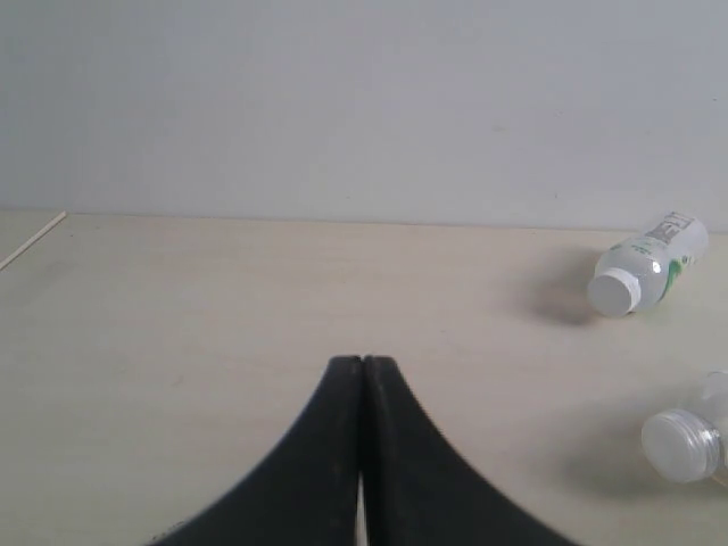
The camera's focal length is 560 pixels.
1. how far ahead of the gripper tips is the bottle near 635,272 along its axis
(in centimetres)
35.7 centimeters
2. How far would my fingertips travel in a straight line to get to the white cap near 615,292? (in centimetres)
43.0 centimeters
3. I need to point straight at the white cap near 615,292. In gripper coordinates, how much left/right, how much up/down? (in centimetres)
right: 21.9 centimeters, then down: 13.7 centimeters
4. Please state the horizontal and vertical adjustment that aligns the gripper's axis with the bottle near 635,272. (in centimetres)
right: 23.9 centimeters, then down: 12.3 centimeters
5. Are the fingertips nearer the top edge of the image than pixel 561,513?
yes
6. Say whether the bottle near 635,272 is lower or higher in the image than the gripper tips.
higher
